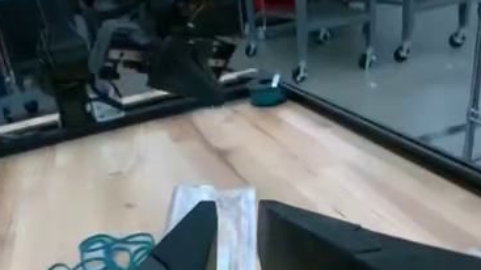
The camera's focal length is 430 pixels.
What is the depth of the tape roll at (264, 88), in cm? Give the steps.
Actual size ≈ 5.5 cm
Edges: (250, 94), (282, 88)
Size in pixels = √((282 − 250)² + (94 − 88)²) = 33 px
Distance from the camera = focal length × actual size / size in pixels = 430 × 5.5 / 33 = 71.7 cm
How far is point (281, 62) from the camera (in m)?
3.632
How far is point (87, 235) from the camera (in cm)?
44.9
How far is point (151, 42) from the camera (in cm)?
41.8
